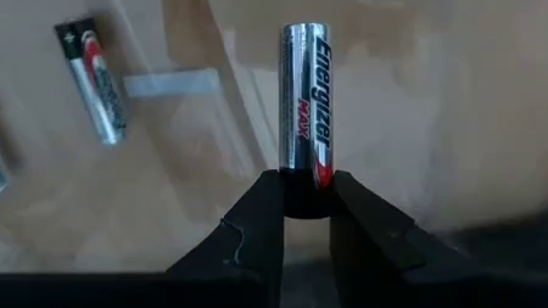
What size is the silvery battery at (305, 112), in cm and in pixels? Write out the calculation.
Real size ≈ 3.6 cm
Edge pixels: (305, 23), (305, 171)
Size in pixels = 171 - 23 = 148 px
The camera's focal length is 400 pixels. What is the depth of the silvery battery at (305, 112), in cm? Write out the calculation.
Depth = focal length × real size / size in pixels = 400 × 3.6 / 148 = 9.7 cm
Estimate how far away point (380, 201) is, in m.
0.08
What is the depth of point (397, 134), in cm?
16.7
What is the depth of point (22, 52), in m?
0.16
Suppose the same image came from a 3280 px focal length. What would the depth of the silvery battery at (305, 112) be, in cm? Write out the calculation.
Depth = focal length × real size / size in pixels = 3280 × 3.6 / 148 = 79.8 cm
